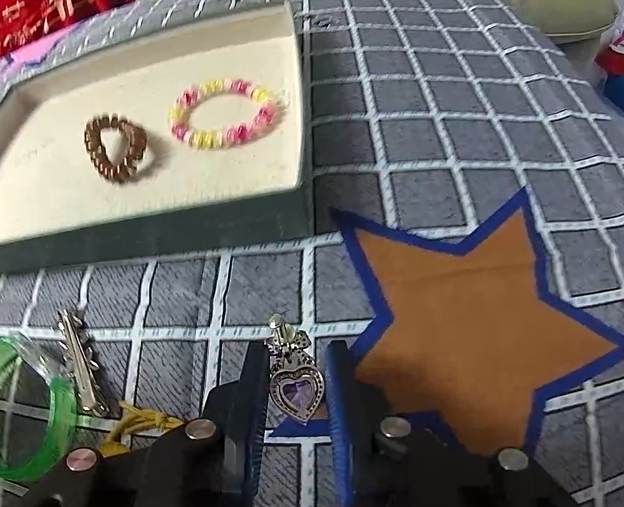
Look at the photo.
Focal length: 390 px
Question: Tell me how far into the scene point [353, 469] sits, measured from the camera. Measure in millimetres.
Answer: That's 66 mm.

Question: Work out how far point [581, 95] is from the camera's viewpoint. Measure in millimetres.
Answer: It's 221 mm away.

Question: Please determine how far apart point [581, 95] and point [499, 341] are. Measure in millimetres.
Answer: Around 208 mm.

